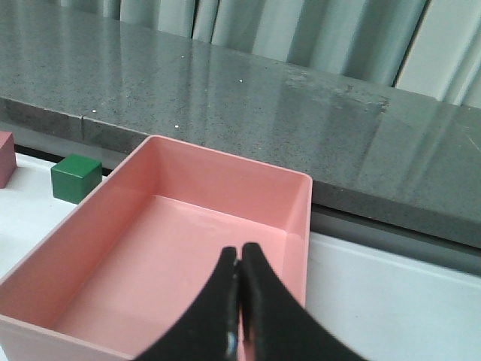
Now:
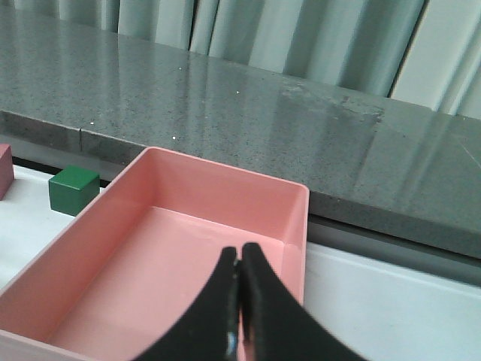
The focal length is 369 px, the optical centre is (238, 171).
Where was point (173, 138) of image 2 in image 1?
[176, 126]
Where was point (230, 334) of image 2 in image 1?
on the gripper
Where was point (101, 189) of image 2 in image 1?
[103, 177]
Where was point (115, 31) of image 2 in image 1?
[117, 19]
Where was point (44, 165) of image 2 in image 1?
[46, 153]
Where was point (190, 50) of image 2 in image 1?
[193, 38]
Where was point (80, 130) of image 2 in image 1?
[82, 118]
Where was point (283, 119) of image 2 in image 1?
[287, 108]
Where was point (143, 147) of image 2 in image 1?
[145, 136]
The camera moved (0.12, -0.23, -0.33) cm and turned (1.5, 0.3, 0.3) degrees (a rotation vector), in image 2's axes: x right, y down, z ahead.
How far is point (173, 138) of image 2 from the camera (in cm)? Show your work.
Match in image 1: (176, 126)
Lens distortion: small
Without the rotation = (176, 126) rotated by (-1.5, -0.3, -0.3) degrees = (174, 136)
Shift in y = 136 - 138 = -2 px, too small to triangulate
Estimated depth ≈ 59.5 cm
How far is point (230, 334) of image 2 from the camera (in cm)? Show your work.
Match in image 1: it moves with the camera, so can't triangulate
Estimated depth ≈ 6.9 cm
